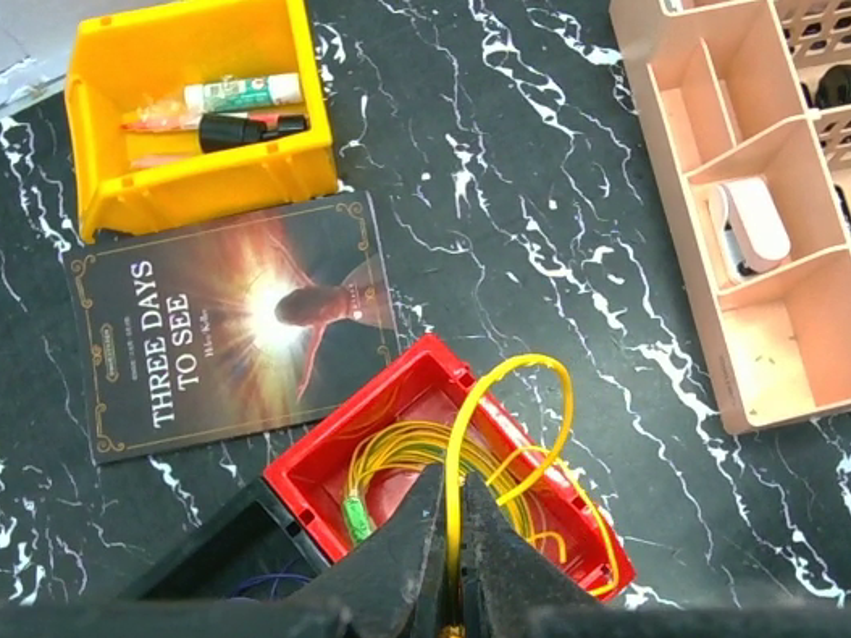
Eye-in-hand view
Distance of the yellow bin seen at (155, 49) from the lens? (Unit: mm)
~454 mm
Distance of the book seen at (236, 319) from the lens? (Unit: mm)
~461 mm
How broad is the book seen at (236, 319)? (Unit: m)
~0.143 m
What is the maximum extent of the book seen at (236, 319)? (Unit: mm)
~208 mm
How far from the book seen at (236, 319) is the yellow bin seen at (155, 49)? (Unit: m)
~0.184 m
